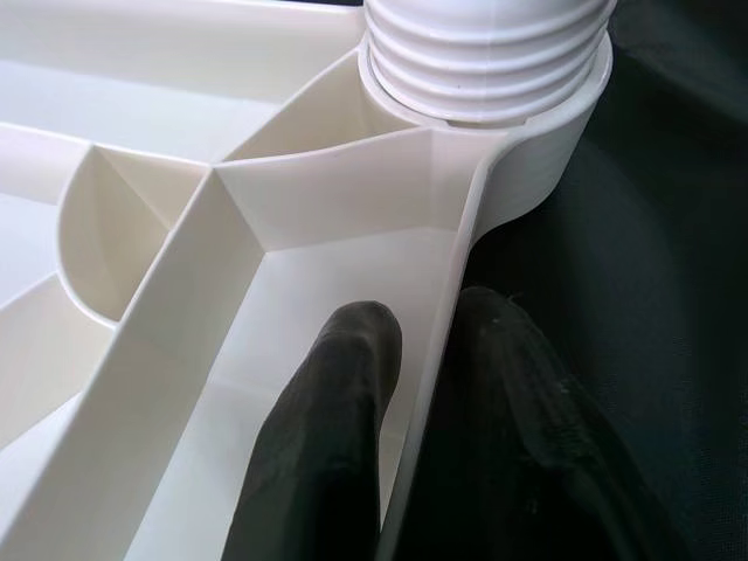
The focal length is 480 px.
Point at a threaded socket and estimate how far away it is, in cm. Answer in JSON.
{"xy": [486, 59], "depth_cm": 9.5}
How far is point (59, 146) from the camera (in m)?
0.150
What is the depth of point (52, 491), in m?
0.090
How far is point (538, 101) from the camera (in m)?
0.104
